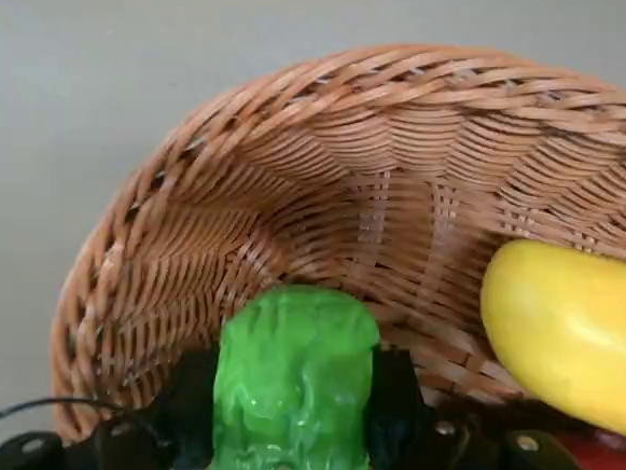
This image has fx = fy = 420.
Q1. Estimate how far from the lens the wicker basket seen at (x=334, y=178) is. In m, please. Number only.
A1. 0.177

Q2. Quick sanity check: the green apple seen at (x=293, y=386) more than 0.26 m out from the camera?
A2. Nope

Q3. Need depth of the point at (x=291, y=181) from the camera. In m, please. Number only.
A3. 0.171

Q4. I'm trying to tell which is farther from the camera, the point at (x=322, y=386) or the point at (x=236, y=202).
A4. point at (x=236, y=202)

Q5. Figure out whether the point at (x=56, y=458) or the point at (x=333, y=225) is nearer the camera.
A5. point at (x=56, y=458)

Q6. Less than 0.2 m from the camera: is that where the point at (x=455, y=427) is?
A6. Yep

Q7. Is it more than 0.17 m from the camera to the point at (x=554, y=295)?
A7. Nope

